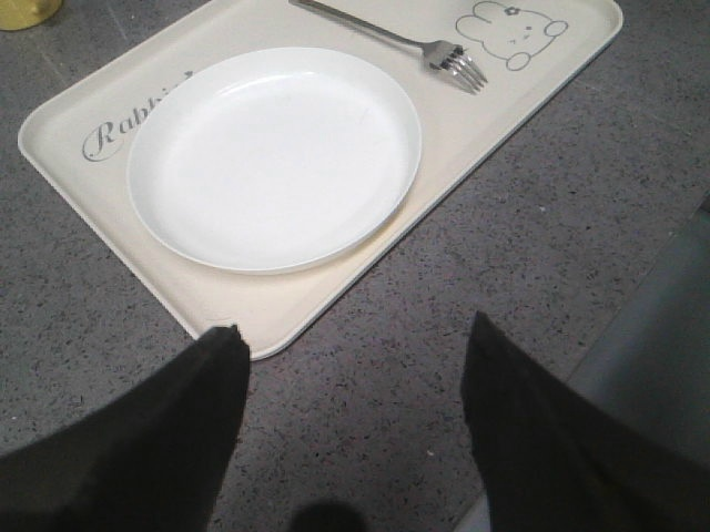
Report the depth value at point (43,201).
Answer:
14.2 inches
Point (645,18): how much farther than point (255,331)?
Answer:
4.4 inches
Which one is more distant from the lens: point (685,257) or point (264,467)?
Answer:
point (685,257)
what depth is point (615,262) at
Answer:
11.8 inches
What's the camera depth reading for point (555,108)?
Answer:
14.4 inches
